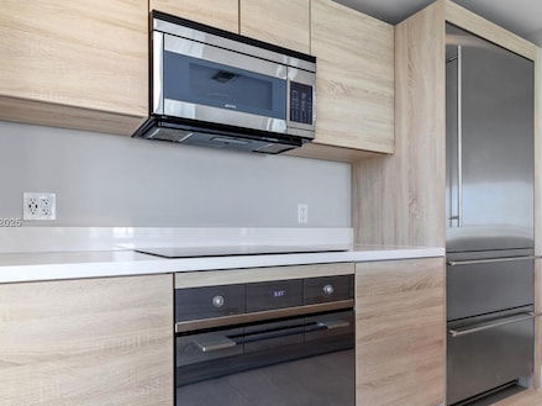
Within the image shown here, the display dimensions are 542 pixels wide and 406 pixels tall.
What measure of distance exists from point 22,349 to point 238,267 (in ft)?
2.10

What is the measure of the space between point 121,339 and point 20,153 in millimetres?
942

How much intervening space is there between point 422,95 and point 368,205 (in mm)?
661

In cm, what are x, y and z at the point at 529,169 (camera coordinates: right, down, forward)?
(154, -19, 239)

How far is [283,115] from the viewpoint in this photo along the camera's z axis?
176 centimetres

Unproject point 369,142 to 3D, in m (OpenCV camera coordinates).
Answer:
(0.51, -0.31, 2.07)

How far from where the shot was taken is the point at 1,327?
0.92m

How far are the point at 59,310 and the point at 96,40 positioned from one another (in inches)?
36.6

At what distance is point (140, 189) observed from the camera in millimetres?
1765

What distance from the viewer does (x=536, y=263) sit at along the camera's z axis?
2408 millimetres

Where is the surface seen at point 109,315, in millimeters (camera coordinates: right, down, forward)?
(-455, 316, 1061)

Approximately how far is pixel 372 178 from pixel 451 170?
0.44 metres

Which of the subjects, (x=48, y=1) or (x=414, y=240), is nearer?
(x=48, y=1)

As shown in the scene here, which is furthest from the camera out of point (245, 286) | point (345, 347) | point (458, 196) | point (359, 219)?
point (359, 219)

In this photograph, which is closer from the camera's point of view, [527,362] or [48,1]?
[48,1]

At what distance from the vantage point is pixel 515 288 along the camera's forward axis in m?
2.26

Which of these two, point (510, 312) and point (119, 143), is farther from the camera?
point (510, 312)

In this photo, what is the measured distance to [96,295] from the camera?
1.05m

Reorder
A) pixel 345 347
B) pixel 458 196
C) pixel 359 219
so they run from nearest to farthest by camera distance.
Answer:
pixel 345 347, pixel 458 196, pixel 359 219

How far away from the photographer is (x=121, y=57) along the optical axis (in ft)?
4.64

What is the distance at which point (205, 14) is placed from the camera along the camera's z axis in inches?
62.3

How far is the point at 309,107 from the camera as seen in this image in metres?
1.83

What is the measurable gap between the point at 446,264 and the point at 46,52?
1.92 meters
